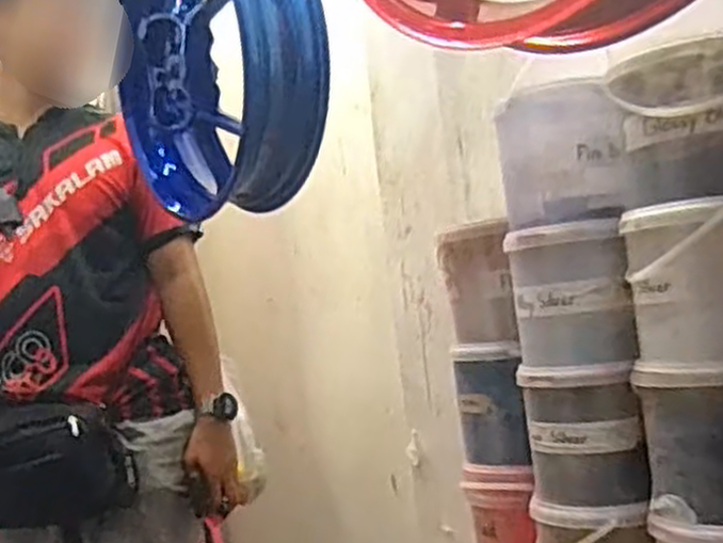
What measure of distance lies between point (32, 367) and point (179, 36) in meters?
0.54

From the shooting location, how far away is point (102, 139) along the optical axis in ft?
4.49

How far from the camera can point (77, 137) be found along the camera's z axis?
1.36m

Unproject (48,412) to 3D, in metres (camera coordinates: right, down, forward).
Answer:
(-0.473, 0.212, 1.223)

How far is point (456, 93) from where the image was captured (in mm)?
1334

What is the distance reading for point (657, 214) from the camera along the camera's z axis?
95.5 cm

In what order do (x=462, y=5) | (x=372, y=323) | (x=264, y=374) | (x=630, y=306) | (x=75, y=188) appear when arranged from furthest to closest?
1. (x=264, y=374)
2. (x=372, y=323)
3. (x=75, y=188)
4. (x=630, y=306)
5. (x=462, y=5)

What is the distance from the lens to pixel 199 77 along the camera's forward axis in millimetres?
1055

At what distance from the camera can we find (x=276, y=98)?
3.263 feet

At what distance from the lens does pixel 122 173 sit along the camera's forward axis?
1.36 meters

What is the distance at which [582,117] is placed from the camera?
42.24 inches

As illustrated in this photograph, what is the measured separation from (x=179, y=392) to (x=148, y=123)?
424mm

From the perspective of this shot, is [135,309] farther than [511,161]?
Yes

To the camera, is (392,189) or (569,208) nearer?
(569,208)

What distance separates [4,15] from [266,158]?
0.63m

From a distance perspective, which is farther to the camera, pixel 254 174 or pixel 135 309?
pixel 135 309

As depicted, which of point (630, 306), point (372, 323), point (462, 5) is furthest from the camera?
point (372, 323)

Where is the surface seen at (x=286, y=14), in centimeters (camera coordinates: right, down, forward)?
(-9.0, -29.5, 99.1)

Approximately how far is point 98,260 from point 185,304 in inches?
6.07

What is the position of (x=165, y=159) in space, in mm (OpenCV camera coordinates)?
(-277, -157, 1179)

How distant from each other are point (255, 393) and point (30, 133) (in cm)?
98.8

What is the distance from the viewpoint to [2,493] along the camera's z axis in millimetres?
1205

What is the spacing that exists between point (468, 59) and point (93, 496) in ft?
2.83
